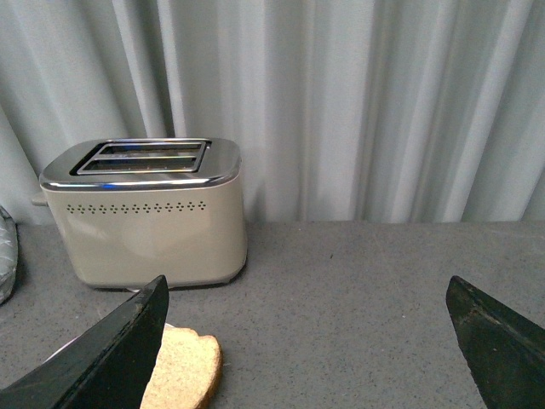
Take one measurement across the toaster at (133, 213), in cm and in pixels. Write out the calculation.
Actual span ~ 23.7 cm
Edges: (52, 215), (242, 211)
Apparent span = sqrt((242 - 52)**2 + (215 - 211)**2) = 190 px
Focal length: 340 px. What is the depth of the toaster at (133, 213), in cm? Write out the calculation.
Depth = focal length * actual span / apparent span = 340 * 23.7 / 190 = 42.4 cm
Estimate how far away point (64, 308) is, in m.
0.467
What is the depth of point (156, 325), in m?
0.089
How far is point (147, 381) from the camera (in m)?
0.088
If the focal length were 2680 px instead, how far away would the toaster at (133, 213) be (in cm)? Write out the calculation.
Depth = focal length * actual span / apparent span = 2680 * 23.7 / 190 = 334.3 cm
